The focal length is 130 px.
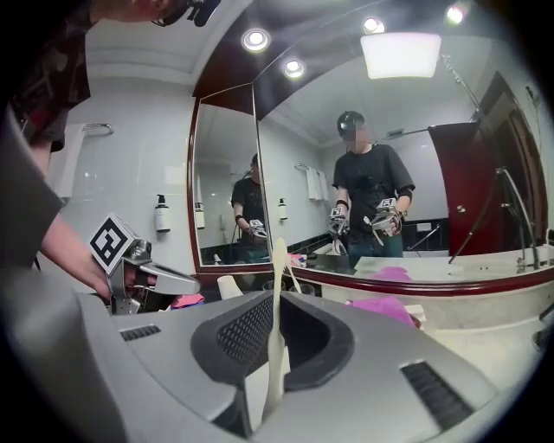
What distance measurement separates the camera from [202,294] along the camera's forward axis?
0.531 metres

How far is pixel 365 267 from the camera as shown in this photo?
2.087 ft

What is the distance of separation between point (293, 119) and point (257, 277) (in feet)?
5.129

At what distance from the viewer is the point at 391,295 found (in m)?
0.226

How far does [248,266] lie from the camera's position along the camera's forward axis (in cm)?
55.6

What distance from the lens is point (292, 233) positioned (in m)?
1.126

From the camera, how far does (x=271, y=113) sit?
1.049m

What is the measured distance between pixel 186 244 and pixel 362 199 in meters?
1.076

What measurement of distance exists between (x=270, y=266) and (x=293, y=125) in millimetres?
1510

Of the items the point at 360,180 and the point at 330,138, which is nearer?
the point at 360,180

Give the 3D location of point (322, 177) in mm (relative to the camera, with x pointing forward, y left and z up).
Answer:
(1519, -543, 572)

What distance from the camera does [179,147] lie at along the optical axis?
0.537 metres

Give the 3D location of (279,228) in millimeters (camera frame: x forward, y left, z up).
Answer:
(1011, -4, -39)

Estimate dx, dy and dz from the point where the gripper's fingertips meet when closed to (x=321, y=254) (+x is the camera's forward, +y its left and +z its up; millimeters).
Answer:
(928, -362, -204)

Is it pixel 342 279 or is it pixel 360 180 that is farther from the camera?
pixel 360 180

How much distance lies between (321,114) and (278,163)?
33.19 inches

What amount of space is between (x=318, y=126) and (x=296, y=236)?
137.1 centimetres

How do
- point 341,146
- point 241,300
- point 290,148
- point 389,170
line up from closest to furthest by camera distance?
1. point 241,300
2. point 389,170
3. point 290,148
4. point 341,146

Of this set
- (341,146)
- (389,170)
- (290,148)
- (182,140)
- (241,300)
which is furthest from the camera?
(341,146)

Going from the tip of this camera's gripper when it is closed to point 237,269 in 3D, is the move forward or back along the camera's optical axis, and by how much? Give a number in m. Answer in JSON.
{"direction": "forward", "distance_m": 0.453}

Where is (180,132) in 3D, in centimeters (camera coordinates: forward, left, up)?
(53.2, 54.5, 50.7)

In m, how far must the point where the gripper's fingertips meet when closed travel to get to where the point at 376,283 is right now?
0.311

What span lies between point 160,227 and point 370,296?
0.765m

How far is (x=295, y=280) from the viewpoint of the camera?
408 mm

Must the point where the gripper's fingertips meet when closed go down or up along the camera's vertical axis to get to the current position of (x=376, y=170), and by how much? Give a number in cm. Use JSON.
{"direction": "up", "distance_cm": 39.6}

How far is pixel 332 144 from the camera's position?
1644 millimetres

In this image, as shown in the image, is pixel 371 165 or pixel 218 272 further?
pixel 371 165
